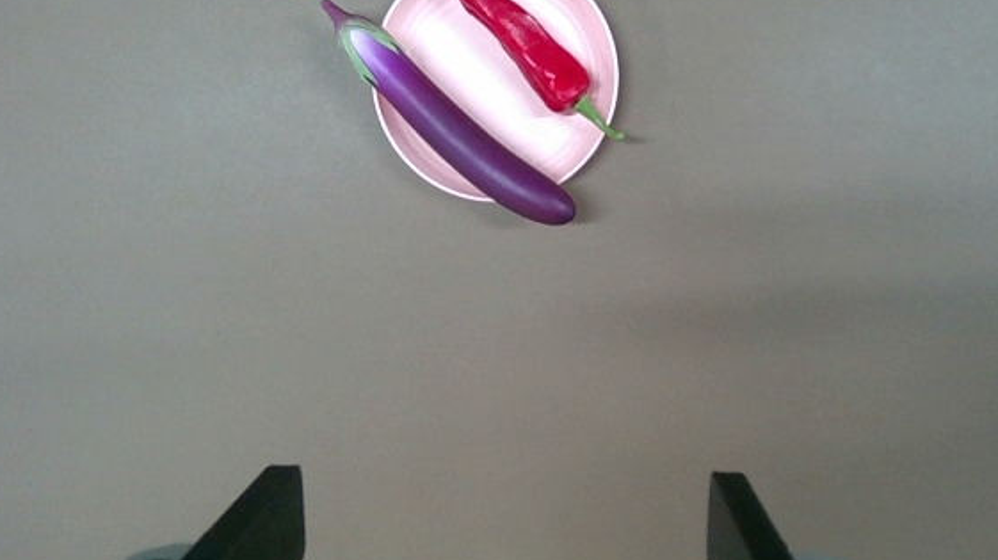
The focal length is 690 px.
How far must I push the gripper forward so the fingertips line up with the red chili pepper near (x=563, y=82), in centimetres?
38.7 cm
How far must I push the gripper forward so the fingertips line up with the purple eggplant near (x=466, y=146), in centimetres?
37.1 cm
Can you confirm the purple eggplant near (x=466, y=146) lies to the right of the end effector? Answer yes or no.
no
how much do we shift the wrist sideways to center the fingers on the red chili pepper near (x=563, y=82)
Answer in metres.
right 0.020 m
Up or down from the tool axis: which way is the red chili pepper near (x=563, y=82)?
up
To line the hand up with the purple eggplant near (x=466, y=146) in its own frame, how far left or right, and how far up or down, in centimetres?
left 5.3 cm, up 11.0 cm
